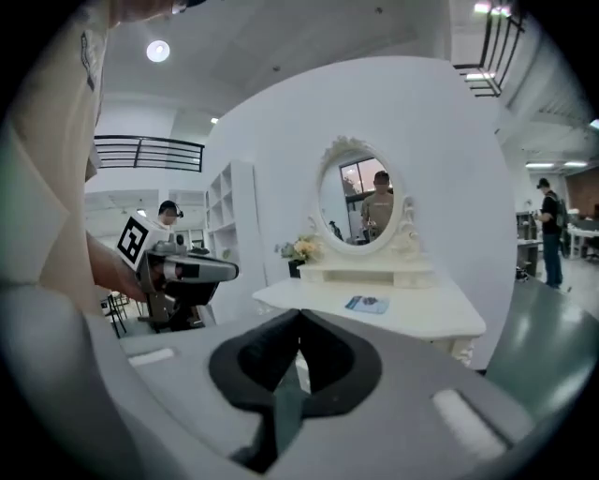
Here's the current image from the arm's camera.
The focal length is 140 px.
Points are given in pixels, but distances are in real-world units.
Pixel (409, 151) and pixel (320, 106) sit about 75.5 cm from each other.
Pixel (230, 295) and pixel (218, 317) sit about 21.9 cm from each other.
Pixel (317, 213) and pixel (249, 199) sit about 81.5 cm from each other.
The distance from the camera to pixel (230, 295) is 115.8 cm.
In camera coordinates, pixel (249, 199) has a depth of 139.4 cm.
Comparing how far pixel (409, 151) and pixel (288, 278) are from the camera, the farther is pixel (288, 278).
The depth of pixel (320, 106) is 85.8 cm.
